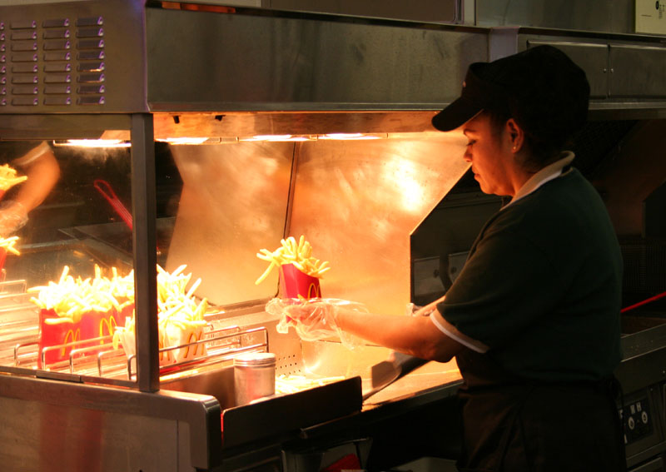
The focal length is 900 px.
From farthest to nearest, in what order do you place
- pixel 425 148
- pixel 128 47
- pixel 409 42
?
pixel 425 148
pixel 409 42
pixel 128 47

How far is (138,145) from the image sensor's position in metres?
1.78

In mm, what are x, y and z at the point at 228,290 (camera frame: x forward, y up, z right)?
(2807, -169, -326)

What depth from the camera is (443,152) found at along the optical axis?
266 cm

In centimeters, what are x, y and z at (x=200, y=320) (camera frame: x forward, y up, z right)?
(216, -20, -32)

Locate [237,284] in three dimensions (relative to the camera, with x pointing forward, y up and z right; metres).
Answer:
(2.84, -0.15, -0.30)

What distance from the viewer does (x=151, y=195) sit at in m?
1.80

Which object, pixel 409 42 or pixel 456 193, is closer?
pixel 409 42

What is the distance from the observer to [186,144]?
101 inches

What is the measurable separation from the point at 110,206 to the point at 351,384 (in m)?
0.69

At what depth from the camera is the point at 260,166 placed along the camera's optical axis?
282 centimetres

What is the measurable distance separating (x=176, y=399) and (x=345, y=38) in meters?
0.90

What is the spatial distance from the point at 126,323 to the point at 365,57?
2.69ft

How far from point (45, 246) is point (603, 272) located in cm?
119

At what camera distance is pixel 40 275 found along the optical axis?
2.01 m

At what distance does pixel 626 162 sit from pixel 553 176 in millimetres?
1880

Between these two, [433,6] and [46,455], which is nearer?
[46,455]

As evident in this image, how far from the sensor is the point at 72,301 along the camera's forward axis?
6.59 feet

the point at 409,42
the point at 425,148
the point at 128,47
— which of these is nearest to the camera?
the point at 128,47

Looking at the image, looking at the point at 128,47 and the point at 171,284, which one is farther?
the point at 171,284

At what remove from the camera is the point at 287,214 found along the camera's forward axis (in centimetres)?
299

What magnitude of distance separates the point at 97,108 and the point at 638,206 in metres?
2.44

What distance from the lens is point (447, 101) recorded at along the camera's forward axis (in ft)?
7.54
